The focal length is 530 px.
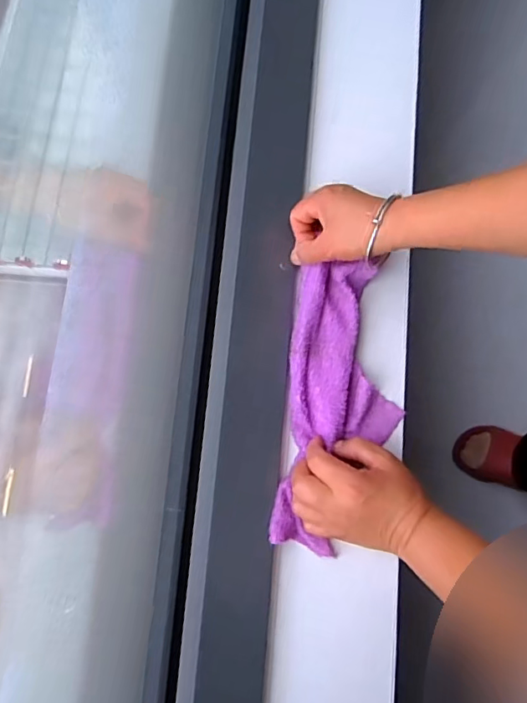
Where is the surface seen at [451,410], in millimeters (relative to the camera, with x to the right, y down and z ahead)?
(433, 136, 1232)

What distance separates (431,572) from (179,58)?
3.403 feet

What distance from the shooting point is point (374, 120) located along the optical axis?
1194 mm

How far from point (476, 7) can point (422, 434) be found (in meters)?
1.642

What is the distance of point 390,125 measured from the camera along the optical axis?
119.8 cm

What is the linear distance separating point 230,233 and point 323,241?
2.442ft

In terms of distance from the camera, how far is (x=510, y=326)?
1.191 m

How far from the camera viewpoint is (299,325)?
0.510m

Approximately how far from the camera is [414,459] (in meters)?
1.233

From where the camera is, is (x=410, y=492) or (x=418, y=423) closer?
(x=410, y=492)

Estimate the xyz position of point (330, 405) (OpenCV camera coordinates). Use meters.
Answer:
(0.063, 0.051, 0.501)

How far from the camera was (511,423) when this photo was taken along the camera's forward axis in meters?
1.223

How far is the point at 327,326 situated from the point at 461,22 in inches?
79.13

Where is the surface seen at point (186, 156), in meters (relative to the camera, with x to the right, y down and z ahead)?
(-0.175, -0.442, 1.209)

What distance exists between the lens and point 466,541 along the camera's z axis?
441 mm

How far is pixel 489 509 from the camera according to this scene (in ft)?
3.827

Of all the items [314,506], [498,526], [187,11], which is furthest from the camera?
[498,526]

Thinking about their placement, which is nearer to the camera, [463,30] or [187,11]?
[187,11]

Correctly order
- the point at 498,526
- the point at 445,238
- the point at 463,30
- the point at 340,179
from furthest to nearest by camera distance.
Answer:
the point at 463,30, the point at 340,179, the point at 498,526, the point at 445,238

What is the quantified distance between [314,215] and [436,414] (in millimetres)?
859

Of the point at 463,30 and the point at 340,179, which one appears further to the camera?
the point at 463,30

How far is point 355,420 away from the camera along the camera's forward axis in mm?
516

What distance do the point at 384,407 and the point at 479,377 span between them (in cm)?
79.4
